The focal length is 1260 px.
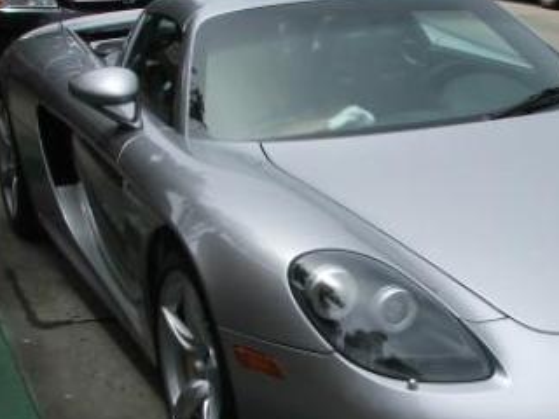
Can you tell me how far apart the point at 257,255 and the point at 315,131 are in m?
0.88

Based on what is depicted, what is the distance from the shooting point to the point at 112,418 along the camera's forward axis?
13.8 ft

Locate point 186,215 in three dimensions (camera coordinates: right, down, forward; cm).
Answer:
(-26, 2, 354)

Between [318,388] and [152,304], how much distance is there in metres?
1.07

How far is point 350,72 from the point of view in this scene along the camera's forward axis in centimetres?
418

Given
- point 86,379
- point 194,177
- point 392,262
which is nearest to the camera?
point 392,262

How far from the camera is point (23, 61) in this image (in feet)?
19.5

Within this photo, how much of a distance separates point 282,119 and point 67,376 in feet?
4.26

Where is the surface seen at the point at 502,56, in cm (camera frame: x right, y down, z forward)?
(79, -54, 443)

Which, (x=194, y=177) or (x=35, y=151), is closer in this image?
(x=194, y=177)

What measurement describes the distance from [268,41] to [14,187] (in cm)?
227

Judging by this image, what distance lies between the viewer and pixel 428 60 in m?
4.31

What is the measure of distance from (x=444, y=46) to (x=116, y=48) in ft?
6.40

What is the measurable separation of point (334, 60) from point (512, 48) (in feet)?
2.34

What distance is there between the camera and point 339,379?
113 inches

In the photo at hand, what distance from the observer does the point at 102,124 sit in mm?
4606

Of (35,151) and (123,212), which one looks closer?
(123,212)

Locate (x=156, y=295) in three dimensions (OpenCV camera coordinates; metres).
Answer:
(-0.37, 0.26, 3.80)

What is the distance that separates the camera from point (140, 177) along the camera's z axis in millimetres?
3985

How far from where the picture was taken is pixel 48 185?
5380 millimetres

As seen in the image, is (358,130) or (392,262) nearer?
(392,262)

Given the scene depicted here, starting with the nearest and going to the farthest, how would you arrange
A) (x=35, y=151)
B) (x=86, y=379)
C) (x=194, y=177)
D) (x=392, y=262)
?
(x=392, y=262), (x=194, y=177), (x=86, y=379), (x=35, y=151)

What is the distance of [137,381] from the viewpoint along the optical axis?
4.51m
